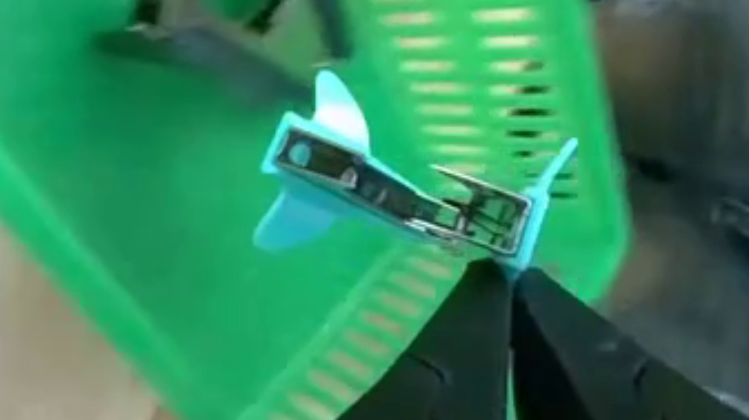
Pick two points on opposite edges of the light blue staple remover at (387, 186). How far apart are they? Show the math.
Physical size: about 4.3 cm
Edges: (267, 153), (541, 229)
Apparent size = sqrt((541 - 267)^2 + (229 - 153)^2) = 284 px
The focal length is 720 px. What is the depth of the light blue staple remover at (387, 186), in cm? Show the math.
Distance from the camera = focal length * physical size / apparent size = 720 * 4.3 / 284 = 10.9 cm
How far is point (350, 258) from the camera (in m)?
0.19
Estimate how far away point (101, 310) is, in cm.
8.7
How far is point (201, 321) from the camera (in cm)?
16.1
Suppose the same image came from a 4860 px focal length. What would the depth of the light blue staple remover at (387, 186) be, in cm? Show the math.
Distance from the camera = focal length * physical size / apparent size = 4860 * 4.3 / 284 = 73.6 cm
